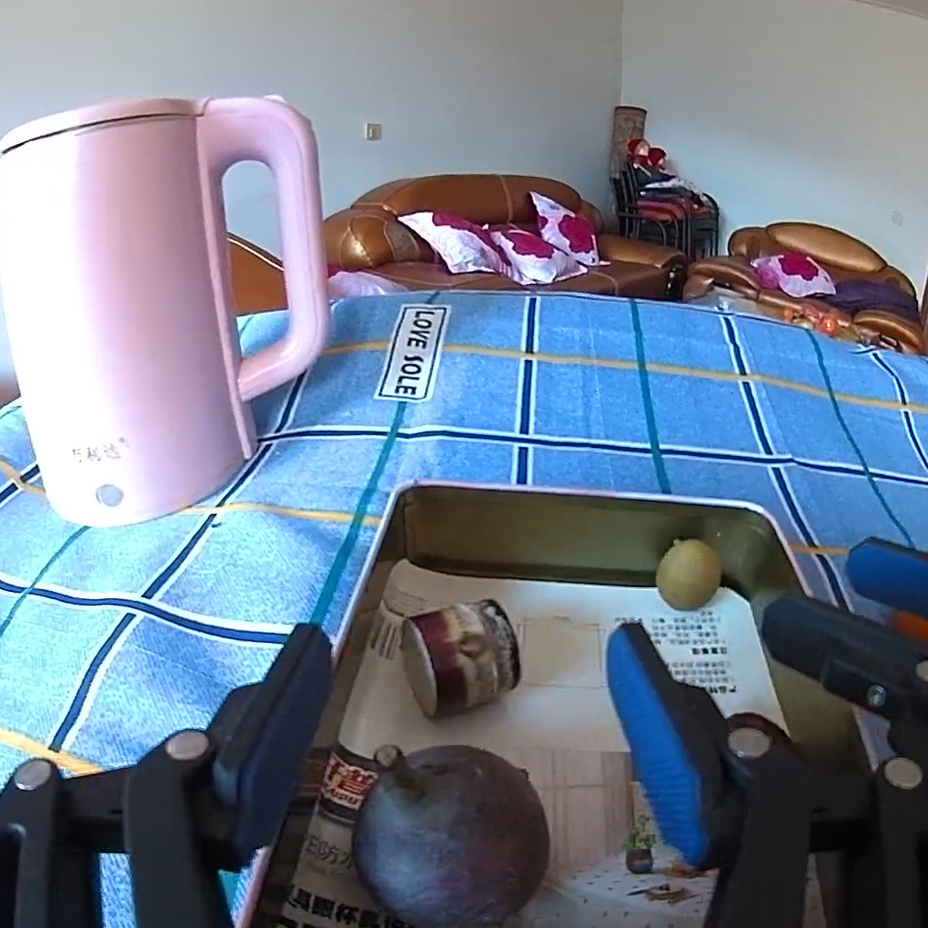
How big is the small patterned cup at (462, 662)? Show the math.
Actual size ≈ 3.3 cm
Edge pixels: (445, 605), (476, 706)
Size in pixels = √((476 - 445)² + (706 - 605)²) = 106 px
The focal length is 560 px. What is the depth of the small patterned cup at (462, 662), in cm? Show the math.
Depth = focal length · actual size / size in pixels = 560 · 3.3 / 106 = 17.4 cm
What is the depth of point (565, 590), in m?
0.226
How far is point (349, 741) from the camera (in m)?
0.159
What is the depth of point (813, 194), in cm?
300.9
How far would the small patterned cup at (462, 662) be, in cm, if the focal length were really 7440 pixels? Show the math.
Depth = focal length · actual size / size in pixels = 7440 · 3.3 / 106 = 231.6 cm
